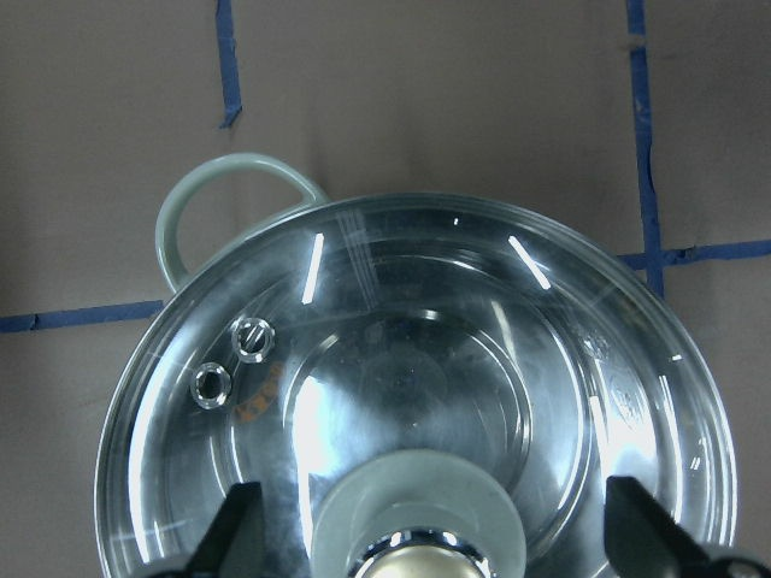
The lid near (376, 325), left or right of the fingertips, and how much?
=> Best guess: 0.018 m to the left.
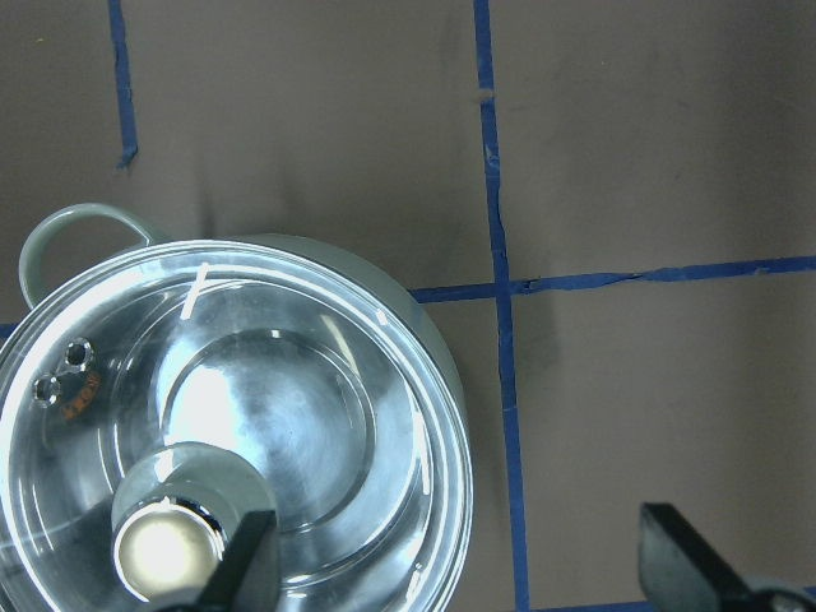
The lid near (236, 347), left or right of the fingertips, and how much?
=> Best guess: 0.120 m to the left.
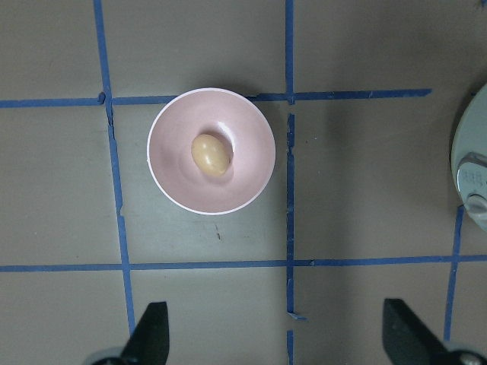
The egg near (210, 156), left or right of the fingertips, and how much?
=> Best guess: 0.059 m to the left.
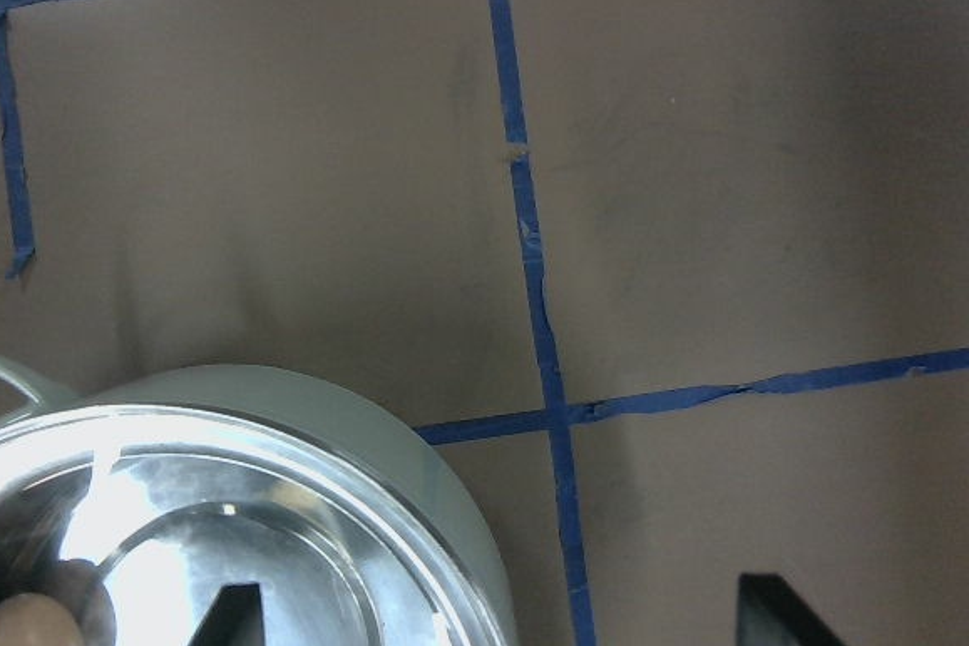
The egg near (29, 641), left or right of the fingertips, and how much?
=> Best guess: 0.171 m to the left.
